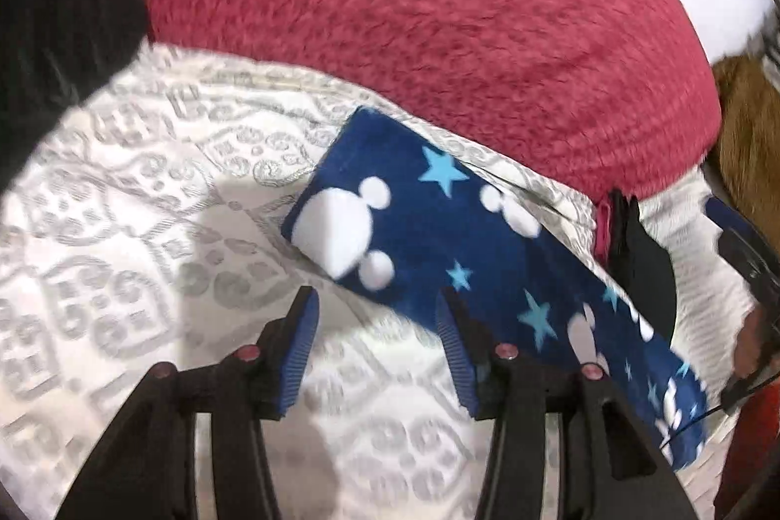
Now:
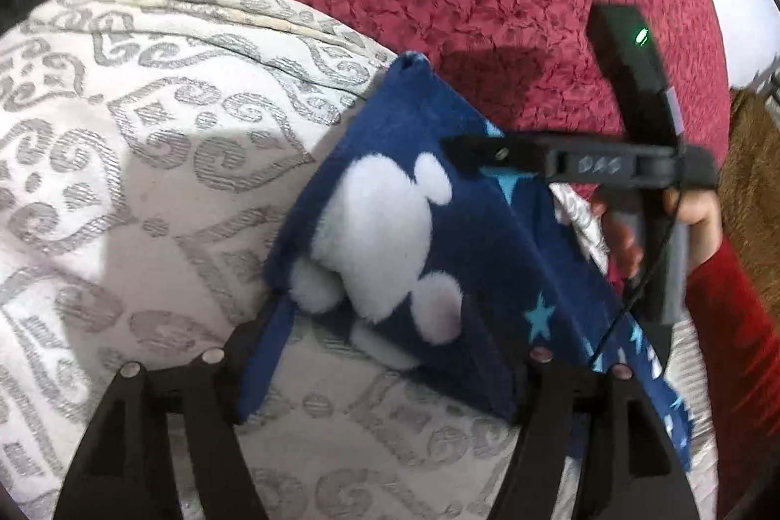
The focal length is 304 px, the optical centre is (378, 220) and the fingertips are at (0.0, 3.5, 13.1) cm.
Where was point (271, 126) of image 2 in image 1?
[294, 151]
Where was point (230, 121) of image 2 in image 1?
[270, 150]
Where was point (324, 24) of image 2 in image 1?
[322, 80]
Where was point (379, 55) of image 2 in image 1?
[362, 96]
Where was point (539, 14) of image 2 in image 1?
[473, 42]
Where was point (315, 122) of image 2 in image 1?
[320, 146]
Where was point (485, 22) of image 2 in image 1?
[432, 59]
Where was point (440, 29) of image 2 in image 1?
[401, 70]
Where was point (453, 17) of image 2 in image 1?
[408, 60]
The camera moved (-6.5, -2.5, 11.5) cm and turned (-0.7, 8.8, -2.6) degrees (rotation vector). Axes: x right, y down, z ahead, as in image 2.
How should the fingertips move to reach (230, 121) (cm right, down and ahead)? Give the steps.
Match in image 1: (270, 150)
Lens distortion: too large to triangulate
Estimated depth ≈ 11.5 cm
Right of the camera ≈ -6.4 cm
Down from the camera ≈ -4.3 cm
From the fingertips = (right, down, depth) - fingertips = (-6.4, -4.3, 11.5) - (0.0, 3.5, 13.1) = (-6.4, -7.8, -1.6) cm
Between the fingers? no
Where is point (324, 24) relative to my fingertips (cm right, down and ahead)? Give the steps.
Match in image 1: (322, 80)
Lens distortion: noticeable, but triangulation still works here
Without the rotation = (322, 80) rotated by (0.7, -8.8, 2.6) degrees = (278, 66)
Shift in x = 278 - 324 = -46 px
Pixels from centre = 278 - 378 = -100 px
Depth = (focal length * move right - pixels from centre * move ahead) / shift = (304 * (-6.5) - (-100) * 11.5) / (-46) = (-1976 - (-1150)) / (-46) = -826 / (-46) = 18.0 cm
Right of the camera ≈ -3.8 cm
Down from the camera ≈ -13.9 cm
From the fingertips = (right, down, depth) - fingertips = (-3.8, -13.9, 18.0) - (0.0, 3.5, 13.1) = (-3.8, -17.4, 4.9) cm
Between the fingers? no
